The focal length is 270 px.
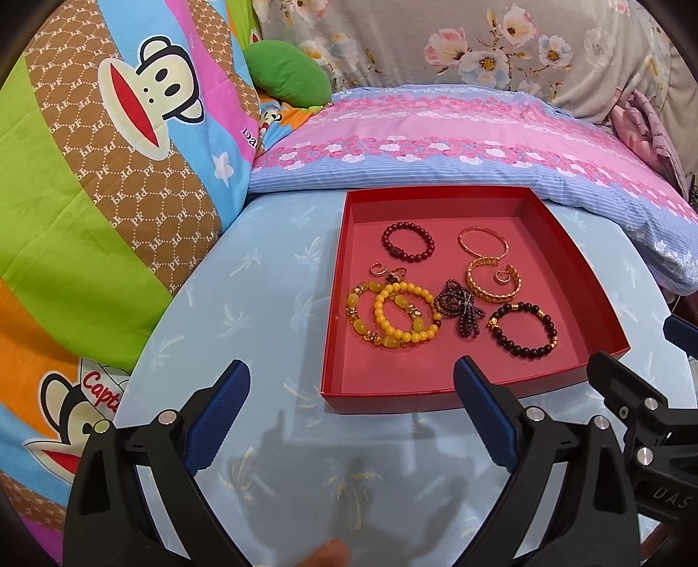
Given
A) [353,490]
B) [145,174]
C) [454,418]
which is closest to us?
[353,490]

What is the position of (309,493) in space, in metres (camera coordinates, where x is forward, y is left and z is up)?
(0.145, 0.028, -0.149)

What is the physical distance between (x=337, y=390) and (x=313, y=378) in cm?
3.5

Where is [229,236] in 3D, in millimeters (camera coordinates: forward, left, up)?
(372, 180, 71)

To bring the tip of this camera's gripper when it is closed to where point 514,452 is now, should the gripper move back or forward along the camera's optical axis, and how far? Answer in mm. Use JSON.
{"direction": "back", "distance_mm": 74}

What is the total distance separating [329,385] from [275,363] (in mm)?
79

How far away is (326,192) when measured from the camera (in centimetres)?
41.7

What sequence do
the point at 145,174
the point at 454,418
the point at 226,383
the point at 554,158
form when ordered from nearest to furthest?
the point at 226,383, the point at 454,418, the point at 145,174, the point at 554,158

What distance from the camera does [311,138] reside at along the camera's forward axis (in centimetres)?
52.6

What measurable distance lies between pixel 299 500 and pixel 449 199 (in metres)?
0.342

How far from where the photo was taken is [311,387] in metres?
0.204

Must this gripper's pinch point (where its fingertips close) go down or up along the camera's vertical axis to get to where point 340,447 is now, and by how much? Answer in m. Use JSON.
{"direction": "down", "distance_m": 0.085}

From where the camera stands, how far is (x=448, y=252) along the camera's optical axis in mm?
281

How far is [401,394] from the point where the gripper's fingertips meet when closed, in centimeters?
4.4

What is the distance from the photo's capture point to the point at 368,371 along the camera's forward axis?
0.673 ft

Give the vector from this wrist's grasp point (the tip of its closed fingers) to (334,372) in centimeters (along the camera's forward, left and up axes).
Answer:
(5.0, 1.0, -2.8)

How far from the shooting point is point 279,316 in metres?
0.260

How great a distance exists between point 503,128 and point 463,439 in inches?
25.71

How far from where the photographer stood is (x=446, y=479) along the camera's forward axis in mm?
139

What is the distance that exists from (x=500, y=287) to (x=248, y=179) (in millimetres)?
424

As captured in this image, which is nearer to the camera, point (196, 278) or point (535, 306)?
point (535, 306)

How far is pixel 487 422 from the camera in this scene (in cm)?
7.6

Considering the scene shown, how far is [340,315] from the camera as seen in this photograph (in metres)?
0.217

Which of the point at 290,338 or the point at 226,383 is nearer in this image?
the point at 226,383

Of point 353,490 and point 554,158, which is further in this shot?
point 554,158

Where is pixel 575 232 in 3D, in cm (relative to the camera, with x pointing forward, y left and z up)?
(27.2, -31.7, 7.1)

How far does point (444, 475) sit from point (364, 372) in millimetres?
103
